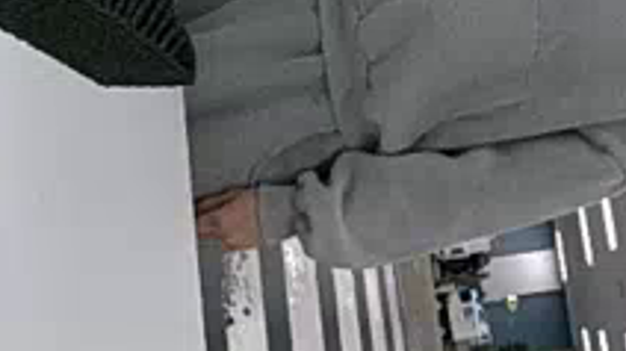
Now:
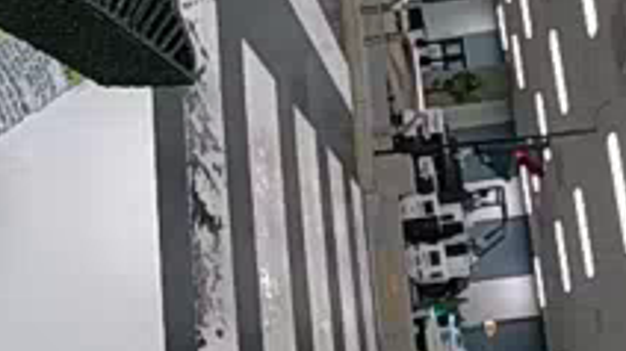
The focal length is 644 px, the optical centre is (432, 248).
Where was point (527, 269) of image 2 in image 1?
[548, 243]
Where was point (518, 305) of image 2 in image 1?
[540, 279]
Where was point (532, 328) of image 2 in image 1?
[555, 303]
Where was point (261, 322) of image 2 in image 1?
[287, 300]
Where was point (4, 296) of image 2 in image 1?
[49, 269]
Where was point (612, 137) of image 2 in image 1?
out of view
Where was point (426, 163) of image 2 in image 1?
hidden
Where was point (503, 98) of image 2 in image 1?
hidden
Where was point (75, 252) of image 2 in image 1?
[114, 226]
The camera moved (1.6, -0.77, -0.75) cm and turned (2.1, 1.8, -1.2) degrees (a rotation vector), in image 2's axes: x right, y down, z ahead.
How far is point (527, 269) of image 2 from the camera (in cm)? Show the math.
Match in image 1: (548, 243)
Lens distortion: small
Corrected for the turn = (548, 243) rotated by (-2.1, -1.8, 1.2) degrees = (527, 269)
Parallax in x = 527 - 527 = 0 px, too small to triangulate
Estimated depth: about 1481.1 cm
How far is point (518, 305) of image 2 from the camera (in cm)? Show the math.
Match in image 1: (540, 279)
Lens distortion: small
Corrected for the turn = (540, 279) rotated by (-2.1, -1.8, 1.2) degrees = (519, 305)
Parallax in x = 519 - 518 = 1 px, too small to triangulate
Estimated depth: about 1473.3 cm
